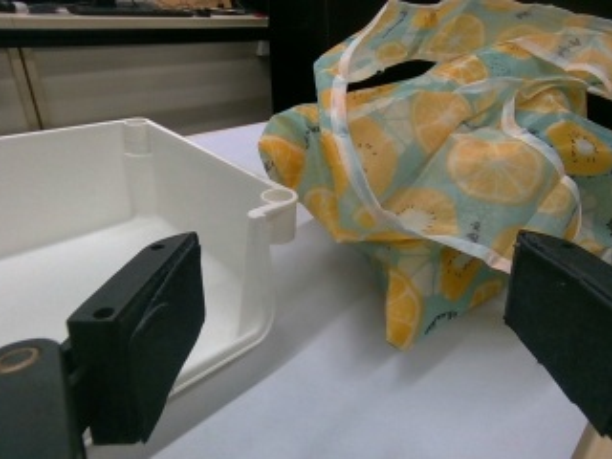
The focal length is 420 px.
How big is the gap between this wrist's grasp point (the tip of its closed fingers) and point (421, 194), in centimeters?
10.9

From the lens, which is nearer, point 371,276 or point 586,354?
point 586,354

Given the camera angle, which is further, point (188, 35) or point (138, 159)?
point (188, 35)

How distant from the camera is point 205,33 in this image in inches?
49.36

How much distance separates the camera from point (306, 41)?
58.93 inches

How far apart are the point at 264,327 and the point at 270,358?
2.7cm

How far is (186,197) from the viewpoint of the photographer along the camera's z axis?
308 mm

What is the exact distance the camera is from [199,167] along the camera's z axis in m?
0.282

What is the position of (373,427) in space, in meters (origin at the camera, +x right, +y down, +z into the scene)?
(0.033, 0.096, 0.199)

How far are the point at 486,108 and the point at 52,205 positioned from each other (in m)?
0.305

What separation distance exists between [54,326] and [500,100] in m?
0.294

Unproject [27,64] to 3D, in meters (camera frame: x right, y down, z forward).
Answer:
(-0.840, -0.500, 1.266)

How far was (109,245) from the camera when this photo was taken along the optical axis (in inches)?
12.59

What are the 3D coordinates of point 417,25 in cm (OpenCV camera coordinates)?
(7.8, -14.1, 28.4)

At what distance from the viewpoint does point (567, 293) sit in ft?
0.250

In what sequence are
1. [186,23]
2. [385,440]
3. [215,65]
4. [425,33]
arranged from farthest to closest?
[215,65]
[186,23]
[425,33]
[385,440]

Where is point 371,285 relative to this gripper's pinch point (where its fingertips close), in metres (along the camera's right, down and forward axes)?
(0.035, 0.033, 0.180)

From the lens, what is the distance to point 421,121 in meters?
0.216

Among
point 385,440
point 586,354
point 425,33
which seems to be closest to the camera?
point 586,354

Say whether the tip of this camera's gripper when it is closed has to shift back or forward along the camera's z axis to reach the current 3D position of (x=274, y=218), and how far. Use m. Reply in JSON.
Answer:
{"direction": "forward", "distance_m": 0.094}

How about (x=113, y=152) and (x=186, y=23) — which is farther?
(x=186, y=23)

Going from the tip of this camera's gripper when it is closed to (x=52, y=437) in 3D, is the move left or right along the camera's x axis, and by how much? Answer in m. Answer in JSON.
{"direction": "left", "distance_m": 0.041}

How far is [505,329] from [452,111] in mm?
141

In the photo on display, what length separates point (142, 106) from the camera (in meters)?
1.613

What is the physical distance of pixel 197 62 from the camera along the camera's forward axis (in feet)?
5.637

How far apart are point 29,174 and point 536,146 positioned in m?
0.324

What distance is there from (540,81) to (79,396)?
0.969 ft
